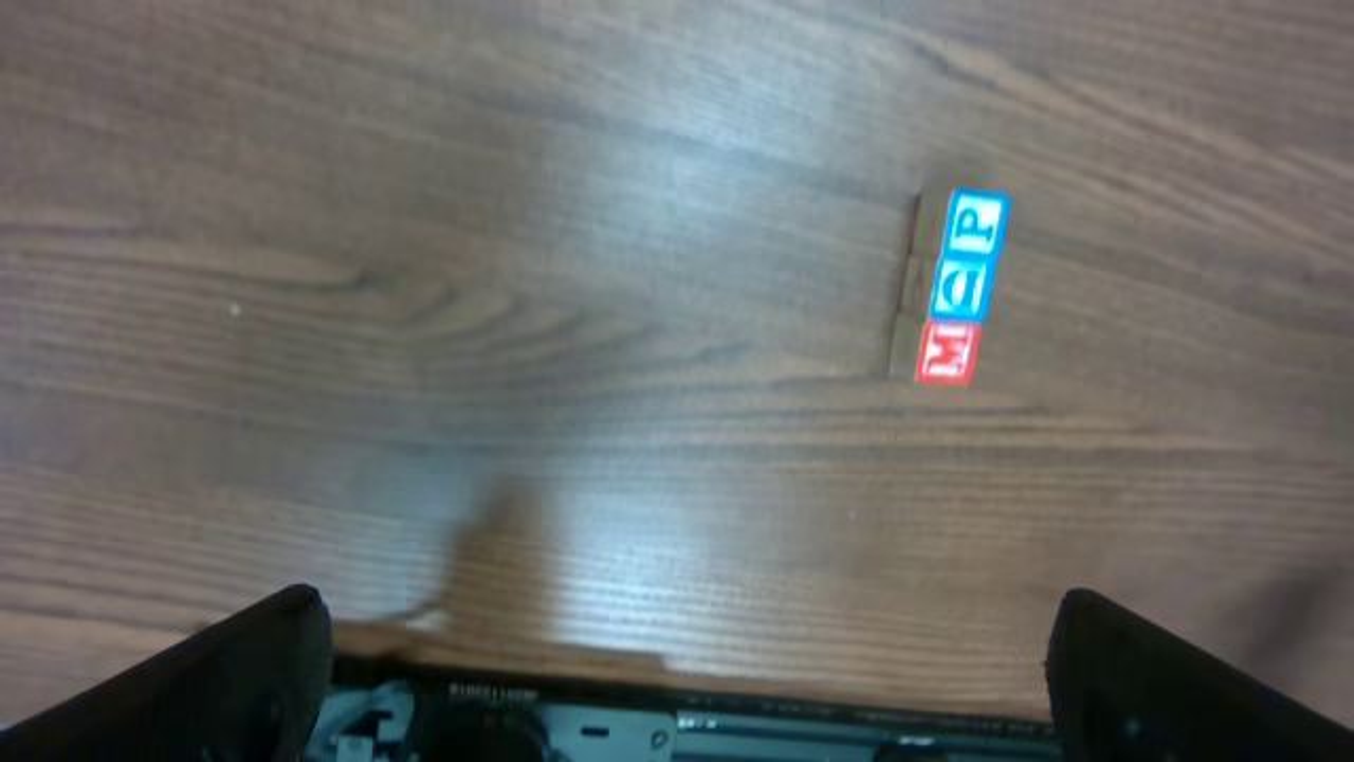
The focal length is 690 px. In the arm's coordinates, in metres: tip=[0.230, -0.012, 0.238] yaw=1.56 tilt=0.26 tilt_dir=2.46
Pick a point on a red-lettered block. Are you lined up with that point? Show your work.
Red-lettered block: pixel (946, 352)
Going straight down, the gripper lands at: (596, 323)
Gap right in the image ≈ 0.168 m
Gap up in the image ≈ -0.012 m
Image right, in the arm's axes = (cos(yaw), sin(yaw)) = (cos(1.56), sin(1.56)) = (0.011, 1.000)
Image up, in the arm's axes = (-sin(yaw), cos(yaw)) = (-1.000, 0.011)
Move = gap right * image right + gap up * image up = 0.168 * (0.011, 1.000) + (-0.012) * (-1.000, 0.011) = (0.014, 0.168) m
Target = tip + move = (0.230, -0.012) + (0.014, 0.168) = (0.244, 0.156) m
Distance to move = sqrt(0.014^2 + 0.168^2) = 0.169 m
Lined up (within 0.02 m)? 0.169 >= 0.02, so no
